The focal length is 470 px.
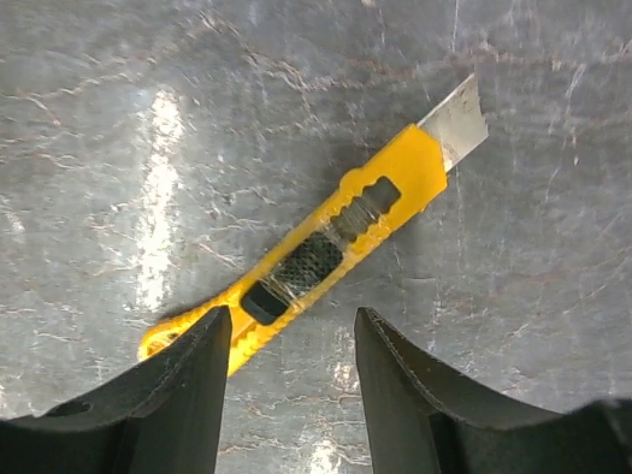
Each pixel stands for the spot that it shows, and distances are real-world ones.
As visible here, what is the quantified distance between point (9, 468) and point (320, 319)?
0.137m

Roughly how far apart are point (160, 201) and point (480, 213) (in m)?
0.110

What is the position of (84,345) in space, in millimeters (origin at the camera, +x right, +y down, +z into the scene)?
(-91, 43, 179)

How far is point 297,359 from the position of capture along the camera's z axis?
178 millimetres

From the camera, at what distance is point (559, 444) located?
41 millimetres

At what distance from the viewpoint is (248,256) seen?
0.167m

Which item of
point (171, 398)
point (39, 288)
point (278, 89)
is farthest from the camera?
point (39, 288)

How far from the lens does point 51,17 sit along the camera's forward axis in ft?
0.483

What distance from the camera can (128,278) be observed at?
0.171 meters

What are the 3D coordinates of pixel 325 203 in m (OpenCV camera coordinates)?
(0.003, -0.011, 0.153)

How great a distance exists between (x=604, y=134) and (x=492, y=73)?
41mm

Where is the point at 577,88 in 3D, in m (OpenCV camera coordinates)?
(0.081, -0.046, 0.149)

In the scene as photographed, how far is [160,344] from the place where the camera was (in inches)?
6.78

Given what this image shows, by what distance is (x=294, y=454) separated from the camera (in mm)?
190

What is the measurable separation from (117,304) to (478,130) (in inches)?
5.59

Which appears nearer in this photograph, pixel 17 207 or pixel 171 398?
pixel 171 398

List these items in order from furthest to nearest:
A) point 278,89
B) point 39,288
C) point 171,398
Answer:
point 39,288 → point 278,89 → point 171,398

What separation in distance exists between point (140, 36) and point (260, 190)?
6.2 centimetres

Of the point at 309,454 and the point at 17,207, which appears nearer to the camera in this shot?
the point at 17,207

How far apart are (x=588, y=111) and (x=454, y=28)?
50mm

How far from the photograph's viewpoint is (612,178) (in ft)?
0.511

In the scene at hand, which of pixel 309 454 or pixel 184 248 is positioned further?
pixel 309 454

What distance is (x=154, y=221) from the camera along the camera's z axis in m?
0.165
